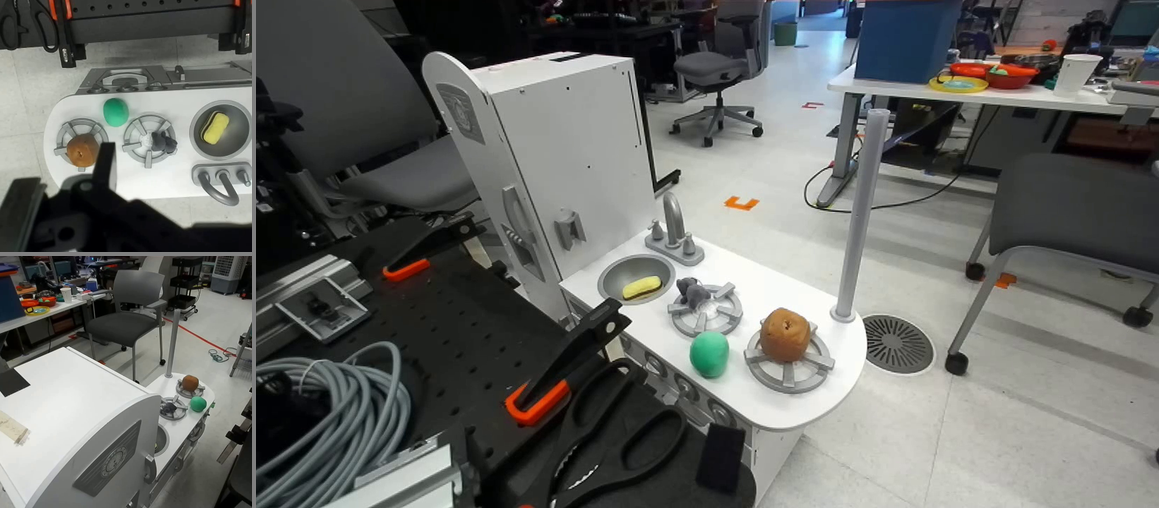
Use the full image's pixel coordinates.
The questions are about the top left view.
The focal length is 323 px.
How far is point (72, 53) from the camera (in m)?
0.522
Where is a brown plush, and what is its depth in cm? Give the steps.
Position in the image: (83, 150)
Opposite edges: (83, 133), (83, 167)
Size in pixels = 167 - 133 = 34 px
Real size ≈ 8.3 cm
Depth = focal length · real size / size in pixels = 323 · 8.3 / 34 = 78.9 cm
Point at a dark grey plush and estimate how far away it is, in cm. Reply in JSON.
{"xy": [164, 142], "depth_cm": 82.0}
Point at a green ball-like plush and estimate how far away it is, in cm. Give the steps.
Position in the image: (116, 111)
Opposite edges: (113, 98), (118, 127)
Size in pixels = √((118 - 113)² + (127 - 98)²) = 29 px
Real size ≈ 7.0 cm
Depth = focal length · real size / size in pixels = 323 · 7.0 / 29 = 78.0 cm
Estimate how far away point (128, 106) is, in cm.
80.9
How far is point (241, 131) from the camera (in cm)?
83.8
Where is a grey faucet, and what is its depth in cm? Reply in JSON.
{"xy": [222, 176], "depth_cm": 83.8}
